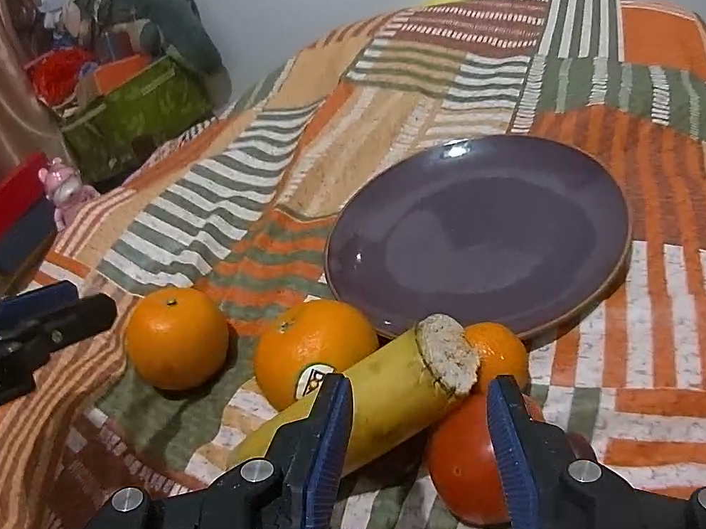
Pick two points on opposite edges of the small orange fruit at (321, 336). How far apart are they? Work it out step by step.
Real size ≈ 5.9 cm
Endpoints: (256, 379), (360, 312)
Apparent size = √((360 − 256)² + (379 − 312)²) = 124 px
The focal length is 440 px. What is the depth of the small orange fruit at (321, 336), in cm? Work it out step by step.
Distance from the camera = focal length × real size ÷ apparent size = 440 × 5.9 ÷ 124 = 20.9 cm
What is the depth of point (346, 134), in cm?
39.0
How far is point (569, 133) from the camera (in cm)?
33.8
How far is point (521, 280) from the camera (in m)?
0.241
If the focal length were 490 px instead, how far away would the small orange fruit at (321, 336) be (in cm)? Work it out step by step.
Distance from the camera = focal length × real size ÷ apparent size = 490 × 5.9 ÷ 124 = 23.3 cm
